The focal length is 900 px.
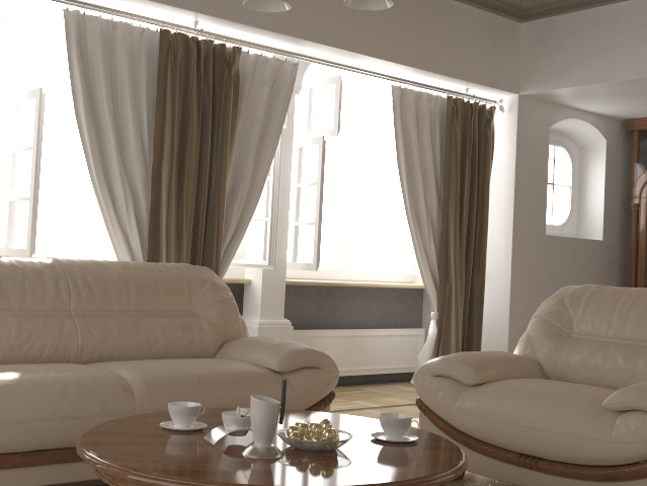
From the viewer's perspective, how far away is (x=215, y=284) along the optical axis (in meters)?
4.46

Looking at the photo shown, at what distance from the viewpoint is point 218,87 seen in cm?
525

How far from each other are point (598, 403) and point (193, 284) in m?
1.98

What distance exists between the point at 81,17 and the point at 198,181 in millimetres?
1109

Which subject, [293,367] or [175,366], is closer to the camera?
[175,366]

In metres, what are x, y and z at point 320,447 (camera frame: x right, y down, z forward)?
(-0.01, 0.58, 2.57)

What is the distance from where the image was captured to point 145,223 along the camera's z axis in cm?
505

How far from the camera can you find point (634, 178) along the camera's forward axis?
768 cm

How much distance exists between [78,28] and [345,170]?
2.84 meters

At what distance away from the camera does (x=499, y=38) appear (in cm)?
671

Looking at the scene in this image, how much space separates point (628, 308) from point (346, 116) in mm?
3557

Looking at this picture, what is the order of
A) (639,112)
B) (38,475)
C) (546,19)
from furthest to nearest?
(639,112), (546,19), (38,475)

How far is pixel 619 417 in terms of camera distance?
332cm

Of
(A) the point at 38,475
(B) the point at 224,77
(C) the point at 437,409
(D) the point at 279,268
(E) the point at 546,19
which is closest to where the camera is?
(A) the point at 38,475

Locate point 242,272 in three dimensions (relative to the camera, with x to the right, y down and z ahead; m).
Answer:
(-0.57, 0.21, 6.33)

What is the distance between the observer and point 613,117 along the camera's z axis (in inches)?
302

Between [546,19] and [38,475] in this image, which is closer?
[38,475]

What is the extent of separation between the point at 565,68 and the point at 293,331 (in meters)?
2.76

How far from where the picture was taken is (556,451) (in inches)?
136

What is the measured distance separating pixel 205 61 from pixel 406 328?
123 inches

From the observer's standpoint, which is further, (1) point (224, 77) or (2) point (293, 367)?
(1) point (224, 77)

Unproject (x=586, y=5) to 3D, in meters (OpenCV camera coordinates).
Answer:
(1.88, -1.69, 6.37)

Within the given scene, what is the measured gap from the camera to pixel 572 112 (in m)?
7.32
